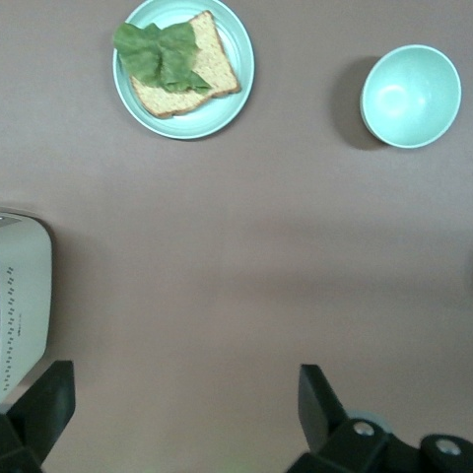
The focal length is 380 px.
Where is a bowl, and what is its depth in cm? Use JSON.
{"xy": [412, 88], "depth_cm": 55.8}
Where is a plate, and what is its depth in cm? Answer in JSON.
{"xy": [218, 112], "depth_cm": 56.4}
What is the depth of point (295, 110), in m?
0.574
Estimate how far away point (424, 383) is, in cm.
65.2
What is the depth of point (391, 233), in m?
0.607
